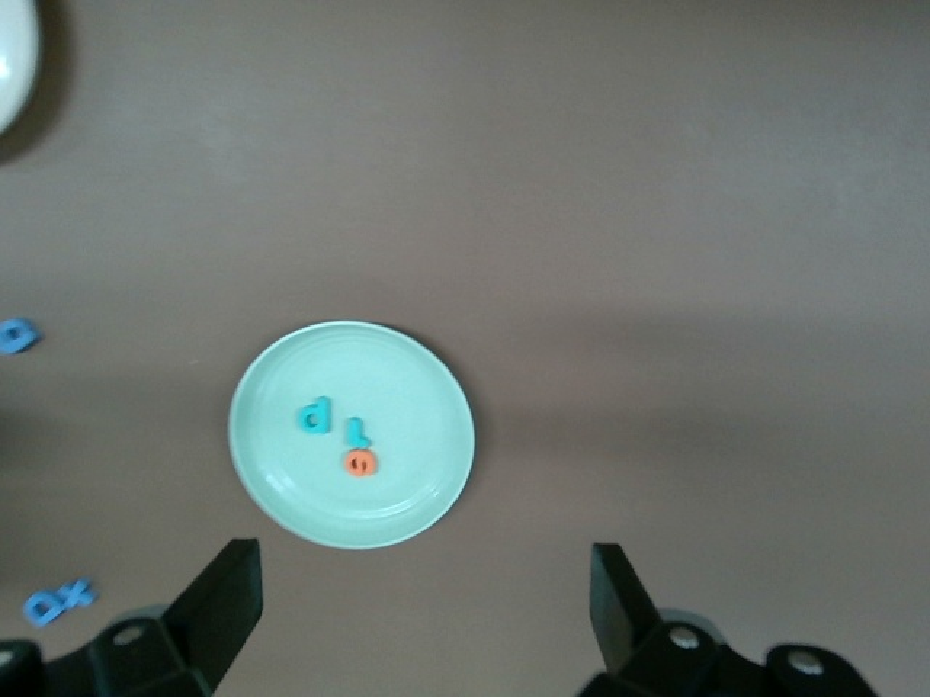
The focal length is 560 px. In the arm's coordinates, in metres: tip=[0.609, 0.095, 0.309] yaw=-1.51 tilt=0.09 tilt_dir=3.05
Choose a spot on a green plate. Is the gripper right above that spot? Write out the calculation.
Green plate: at (382, 378)
Going straight down, the gripper lands at: (456, 347)
Gap right in the picture ≈ -0.062 m
Gap up in the picture ≈ -0.024 m
Picture right, in the arm's axes = (cos(yaw), sin(yaw)) = (cos(-1.51), sin(-1.51)) = (0.061, -0.998)
Picture up, in the arm's axes = (-sin(yaw), cos(yaw)) = (0.998, 0.061)
Move = gap right * picture right + gap up * picture up = -0.062 * (0.061, -0.998) + (-0.024) * (0.998, 0.061) = (-0.028, 0.060) m
Target = tip + move = (0.609, 0.095) + (-0.028, 0.060) = (0.581, 0.155) m
Distance to move = sqrt((-0.028)^2 + 0.060^2) = 0.066 m
Lined up (within 0.02 m)? 0.066 >= 0.02, so no
